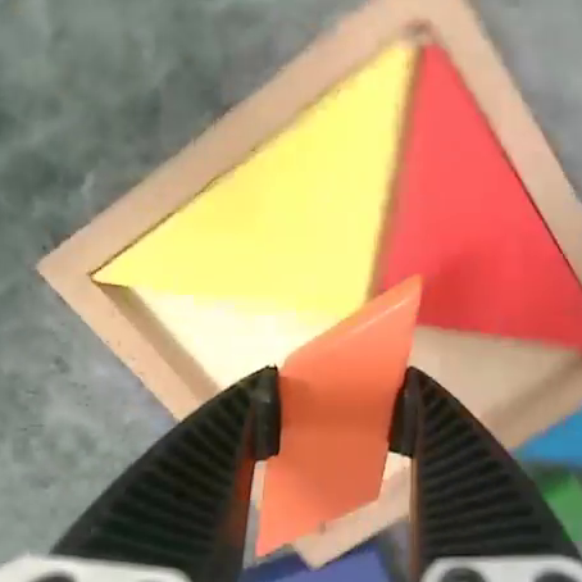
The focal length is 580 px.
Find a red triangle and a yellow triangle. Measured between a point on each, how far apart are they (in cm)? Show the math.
Red triangle: pixel (467, 227), depth: about 14.7 cm
Yellow triangle: pixel (281, 236), depth: about 14.6 cm
Offset in the image plane: about 4.7 cm
Depth offset = 14.7 - 14.6 = 0.1 cm
Total distance = sqrt(offset in the image plane^2 + depth offset^2) = sqrt(4.7^2 + 0.1^2) = 4.7 cm
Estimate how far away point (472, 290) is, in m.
0.15
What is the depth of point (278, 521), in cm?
13.5
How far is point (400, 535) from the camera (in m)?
0.19
